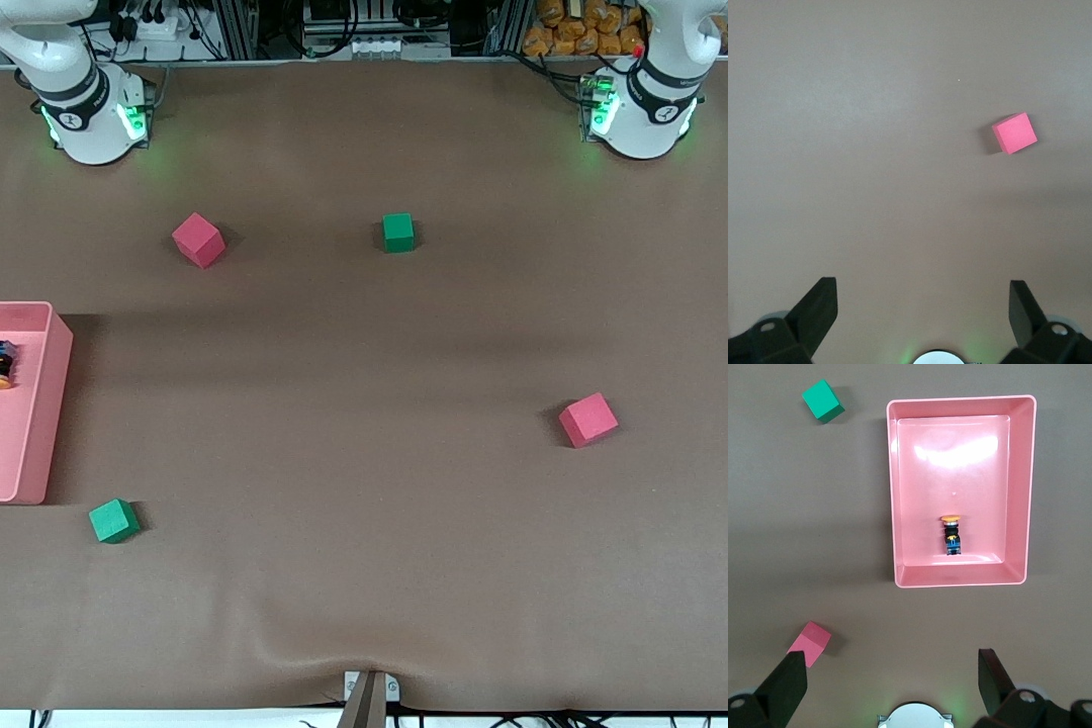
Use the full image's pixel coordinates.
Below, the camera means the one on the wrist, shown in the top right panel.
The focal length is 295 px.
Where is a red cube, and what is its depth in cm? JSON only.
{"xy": [1015, 132], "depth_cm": 54.8}
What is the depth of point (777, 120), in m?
0.612
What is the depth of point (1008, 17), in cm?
55.9
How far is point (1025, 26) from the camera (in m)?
0.562
